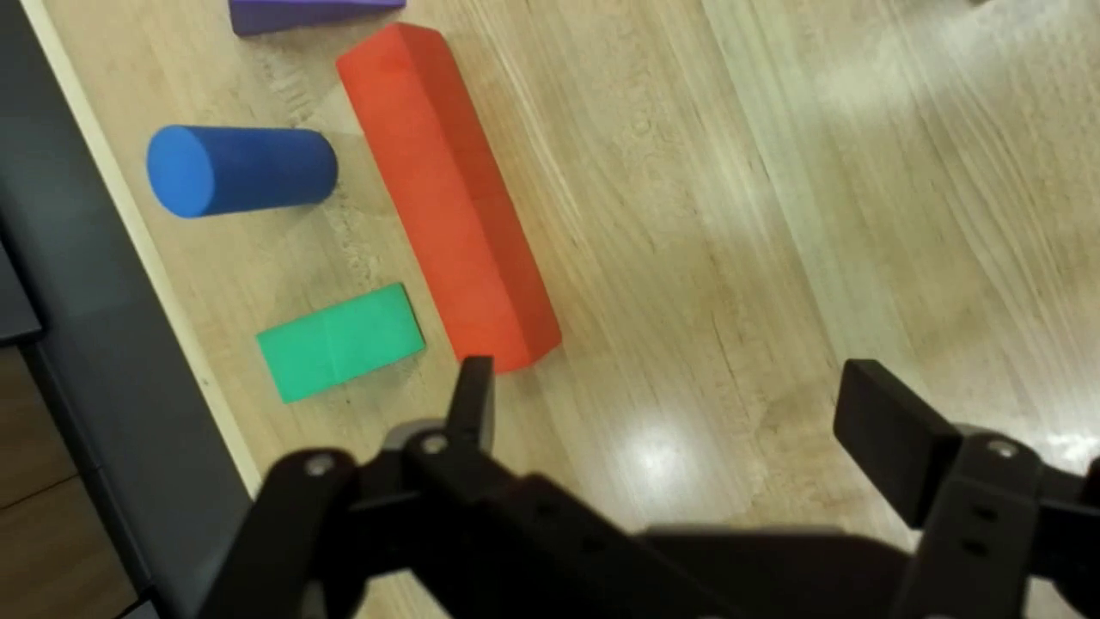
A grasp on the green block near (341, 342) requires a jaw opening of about 0.038 m.
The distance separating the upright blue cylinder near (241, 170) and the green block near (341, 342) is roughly 0.092 m.
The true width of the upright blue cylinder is 0.037 m.
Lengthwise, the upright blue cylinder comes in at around 0.083 m.
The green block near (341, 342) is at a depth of 0.314 m.
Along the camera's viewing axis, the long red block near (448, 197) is 0.261 m out.
